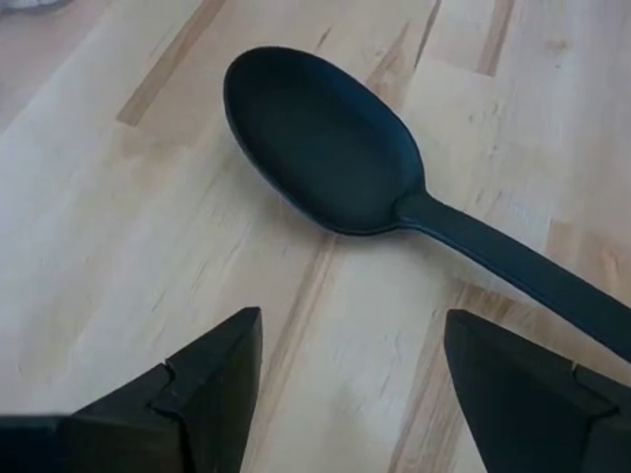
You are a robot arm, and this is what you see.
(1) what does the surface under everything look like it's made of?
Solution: light-colored wood
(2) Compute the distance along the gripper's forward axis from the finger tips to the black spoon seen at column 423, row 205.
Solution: 9.4 cm along the approach axis.
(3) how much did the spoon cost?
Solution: i can't tell the spoon's price from a photo.
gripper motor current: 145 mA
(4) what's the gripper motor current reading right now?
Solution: the gripper motor current is 145 mA.
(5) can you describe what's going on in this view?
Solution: a black spoon is lying on a pale wooden surface, with its handle running off the right side of the view. two dark gripper fingers show at the bottom, open and not holding anything. there's also a bit of something greyish at the top left corner.
